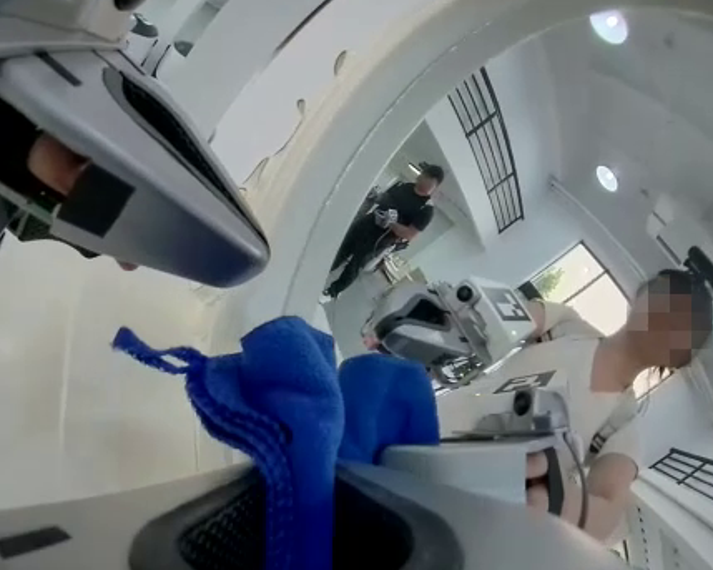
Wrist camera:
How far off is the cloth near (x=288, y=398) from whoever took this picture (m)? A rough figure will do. 0.08 metres
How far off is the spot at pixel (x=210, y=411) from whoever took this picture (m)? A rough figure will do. 0.07 metres
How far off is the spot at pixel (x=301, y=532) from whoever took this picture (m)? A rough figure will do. 0.06 metres
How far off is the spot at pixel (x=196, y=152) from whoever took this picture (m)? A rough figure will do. 0.08 metres
